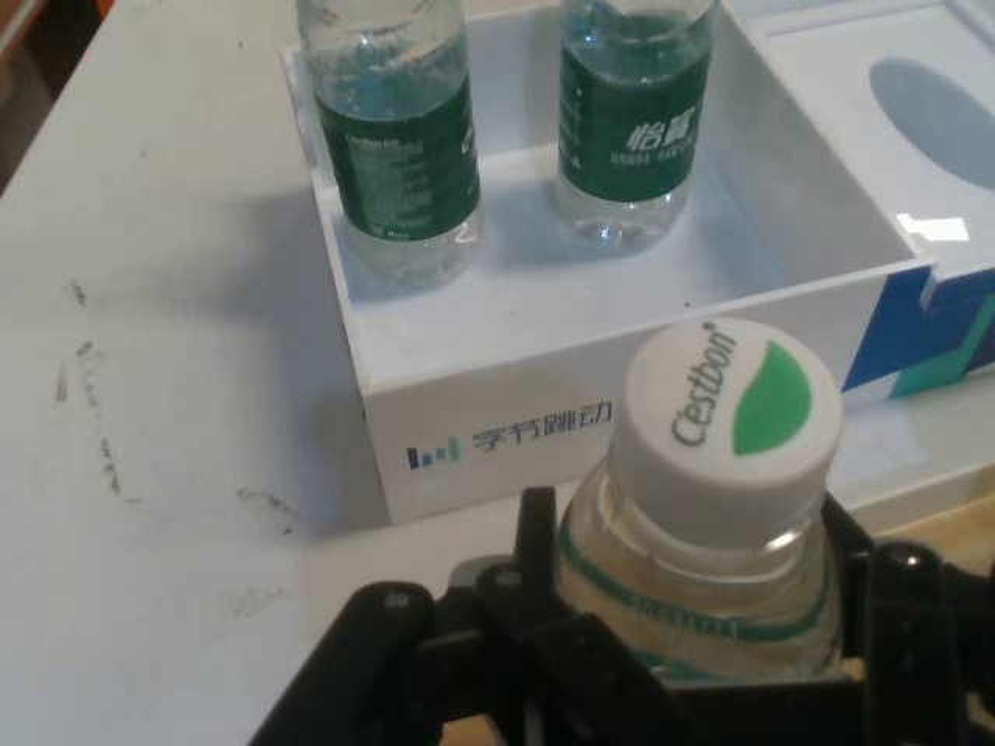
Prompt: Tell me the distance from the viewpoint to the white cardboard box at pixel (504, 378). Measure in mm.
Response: 292 mm

